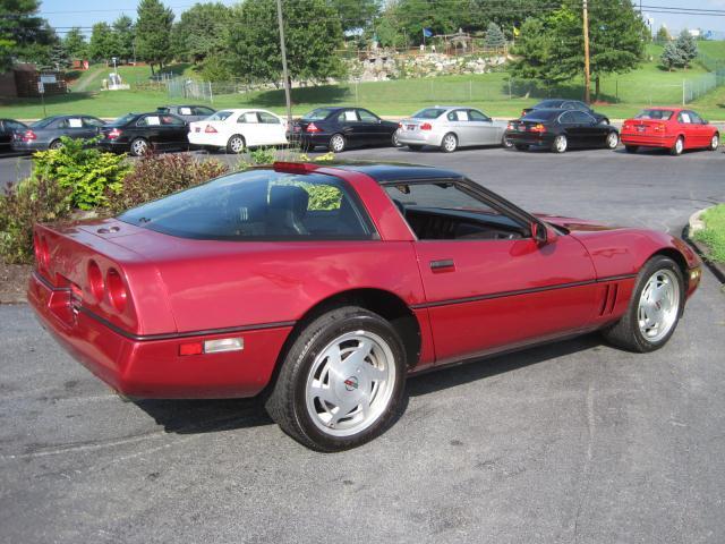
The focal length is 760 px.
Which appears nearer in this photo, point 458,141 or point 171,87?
point 458,141

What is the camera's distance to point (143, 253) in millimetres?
3539

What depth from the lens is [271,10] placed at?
60.8 m

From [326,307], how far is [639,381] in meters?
2.35

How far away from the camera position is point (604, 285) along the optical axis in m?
5.01

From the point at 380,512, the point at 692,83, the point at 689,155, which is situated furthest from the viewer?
the point at 692,83

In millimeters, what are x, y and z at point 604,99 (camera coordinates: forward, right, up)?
(58781, 18756, 13397)

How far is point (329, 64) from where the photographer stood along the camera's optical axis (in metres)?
61.9

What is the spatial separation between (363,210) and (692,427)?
7.22 ft

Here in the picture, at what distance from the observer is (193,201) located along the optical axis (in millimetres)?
4434

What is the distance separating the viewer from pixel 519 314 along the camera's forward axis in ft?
15.0

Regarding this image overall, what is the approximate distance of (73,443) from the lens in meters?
3.95

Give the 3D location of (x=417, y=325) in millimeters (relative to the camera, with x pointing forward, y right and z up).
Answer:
(4129, 299, -293)

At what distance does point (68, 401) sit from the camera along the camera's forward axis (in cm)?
454

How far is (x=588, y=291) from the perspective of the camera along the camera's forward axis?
4.92m

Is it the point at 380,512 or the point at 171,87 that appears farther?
the point at 171,87

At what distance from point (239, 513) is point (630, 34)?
2339 inches

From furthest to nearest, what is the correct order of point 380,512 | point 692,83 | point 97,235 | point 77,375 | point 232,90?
1. point 232,90
2. point 692,83
3. point 77,375
4. point 97,235
5. point 380,512

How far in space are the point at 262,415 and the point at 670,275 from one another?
315 centimetres

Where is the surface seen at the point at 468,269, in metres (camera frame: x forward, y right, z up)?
(4.32, 0.60, 0.02)

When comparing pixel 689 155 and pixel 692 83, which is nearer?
pixel 689 155

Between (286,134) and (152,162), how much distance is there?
16440mm

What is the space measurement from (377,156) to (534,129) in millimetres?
5501
